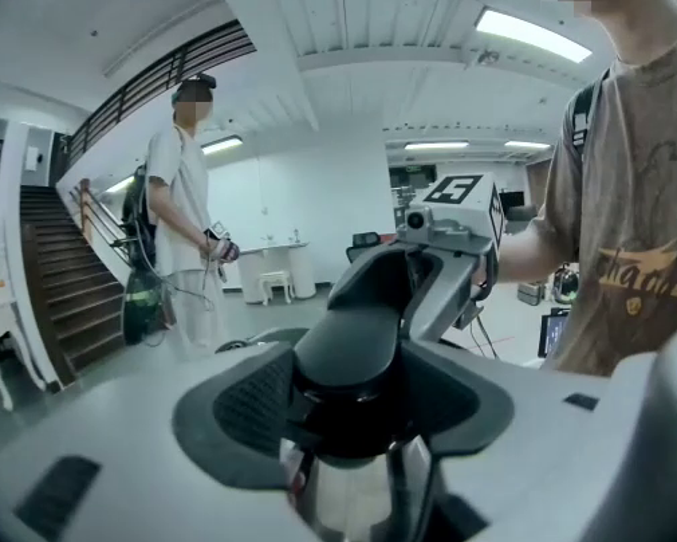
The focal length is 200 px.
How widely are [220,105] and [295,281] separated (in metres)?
2.420

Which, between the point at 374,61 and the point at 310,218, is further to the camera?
the point at 310,218

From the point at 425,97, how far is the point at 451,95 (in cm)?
37.4

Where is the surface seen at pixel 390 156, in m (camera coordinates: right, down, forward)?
(1.133, -2.457, 3.832)

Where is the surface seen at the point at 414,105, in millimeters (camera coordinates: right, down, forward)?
(1131, -2410, 2262)

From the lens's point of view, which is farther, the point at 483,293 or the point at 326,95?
the point at 326,95

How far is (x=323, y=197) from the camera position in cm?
279.7

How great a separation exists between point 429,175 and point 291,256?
15.007ft

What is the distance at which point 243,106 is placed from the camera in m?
1.885

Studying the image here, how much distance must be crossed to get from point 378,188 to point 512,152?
157.17 inches

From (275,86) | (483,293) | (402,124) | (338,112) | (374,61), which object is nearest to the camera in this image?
(483,293)

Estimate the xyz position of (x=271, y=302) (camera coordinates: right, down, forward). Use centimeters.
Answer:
(-92.1, 44.5, 272.8)

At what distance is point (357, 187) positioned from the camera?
274.6 cm

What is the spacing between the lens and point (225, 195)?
9.363ft

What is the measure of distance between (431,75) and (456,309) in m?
2.874

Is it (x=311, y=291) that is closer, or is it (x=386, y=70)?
(x=386, y=70)

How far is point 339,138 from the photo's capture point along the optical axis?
102.32 inches

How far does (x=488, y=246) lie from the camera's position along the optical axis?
0.487 ft

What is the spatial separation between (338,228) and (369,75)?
2026 mm

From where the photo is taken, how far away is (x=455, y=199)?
16.9cm

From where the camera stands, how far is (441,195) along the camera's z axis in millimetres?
185

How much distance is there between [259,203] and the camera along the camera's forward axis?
2.860 meters

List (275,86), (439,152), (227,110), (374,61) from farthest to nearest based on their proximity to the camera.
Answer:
(439,152) → (227,110) → (275,86) → (374,61)
